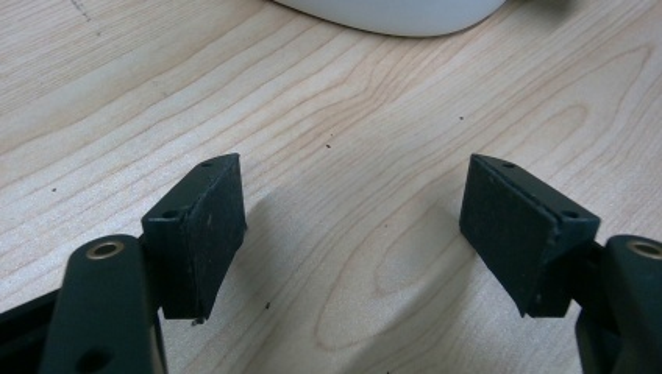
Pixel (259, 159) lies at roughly 11.5 centimeters from the camera.
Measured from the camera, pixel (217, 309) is 9.4 centimeters away.
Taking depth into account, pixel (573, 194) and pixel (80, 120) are 17.2 centimeters apart.
